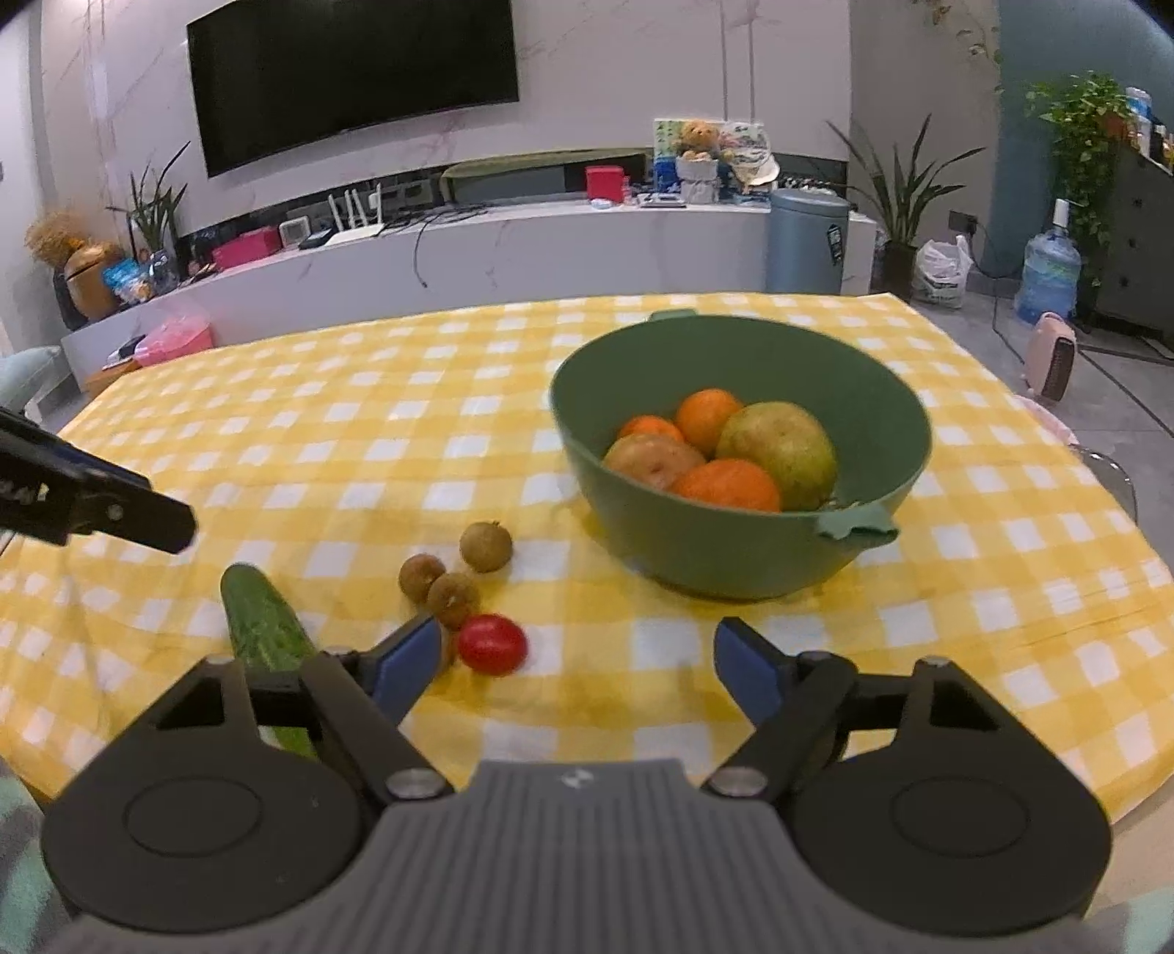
To grasp the cherry tomato, the gripper must open about 3cm.
The distance from the camera to the cherry tomato comes out to 23cm.
